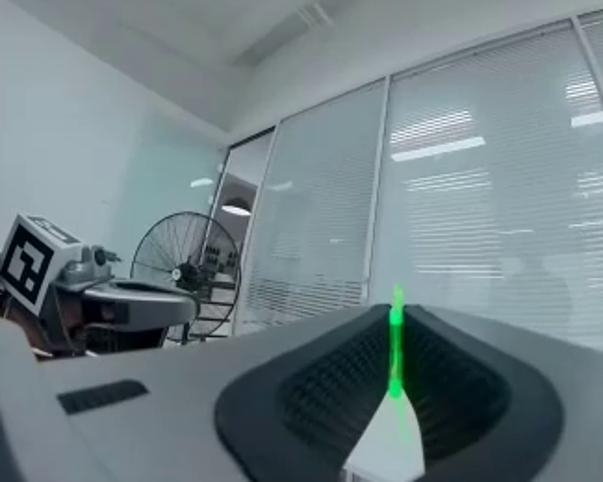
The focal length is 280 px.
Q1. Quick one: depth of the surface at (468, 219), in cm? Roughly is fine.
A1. Roughly 95 cm.

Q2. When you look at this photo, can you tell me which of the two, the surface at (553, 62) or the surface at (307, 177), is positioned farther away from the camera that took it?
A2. The surface at (307, 177).

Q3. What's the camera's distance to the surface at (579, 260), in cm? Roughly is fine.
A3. Roughly 62 cm.

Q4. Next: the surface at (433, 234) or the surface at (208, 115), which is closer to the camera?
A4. The surface at (433, 234).

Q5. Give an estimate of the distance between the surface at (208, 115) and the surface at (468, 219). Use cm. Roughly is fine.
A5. Roughly 274 cm.

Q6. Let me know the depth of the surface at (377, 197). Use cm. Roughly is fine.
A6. Roughly 130 cm.

